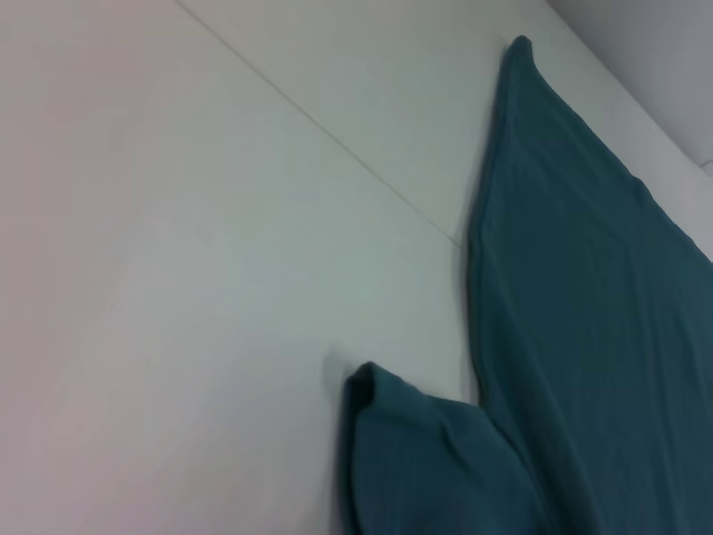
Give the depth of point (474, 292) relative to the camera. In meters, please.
Approximately 0.328 m.
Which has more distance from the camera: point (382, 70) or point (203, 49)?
Point (382, 70).
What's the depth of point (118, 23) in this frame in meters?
Approximately 0.257 m.
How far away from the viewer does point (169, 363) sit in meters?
Approximately 0.194 m.
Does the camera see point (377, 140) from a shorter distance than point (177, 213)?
No.
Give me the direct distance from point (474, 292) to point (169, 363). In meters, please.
Approximately 0.175 m.
